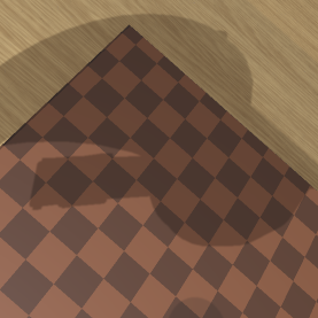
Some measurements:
Find the depth of pixel (85, 75). Use mm. Just the number. 315
Guess how far pixel (185, 286) is from the lens. Use mm. Just the number. 292
Please tell me whether pixel (67, 264) or pixel (124, 13) is farther from the camera. pixel (124, 13)
Tell me how far into the scene pixel (123, 303) sits, measured from the camera. Use mm. Just the number. 270
Distance, pixel (67, 264) to pixel (85, 75) (mm)? Just the number. 142
How far back from the lens is pixel (63, 290) (mm)? Just the number. 256
